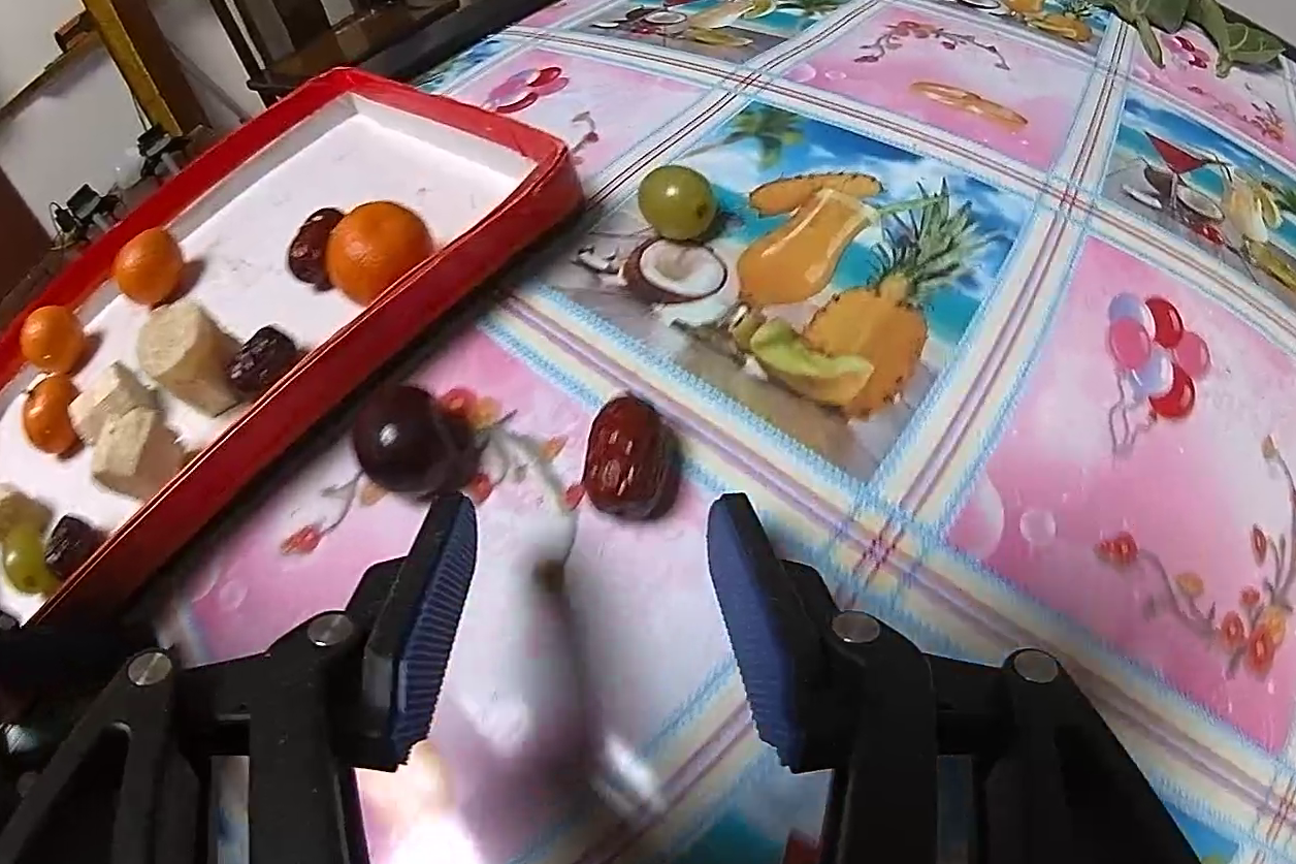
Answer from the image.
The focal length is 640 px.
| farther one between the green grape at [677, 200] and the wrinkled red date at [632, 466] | green grape |
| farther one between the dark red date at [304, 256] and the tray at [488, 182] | tray |
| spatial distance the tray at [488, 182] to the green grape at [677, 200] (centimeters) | 9 |
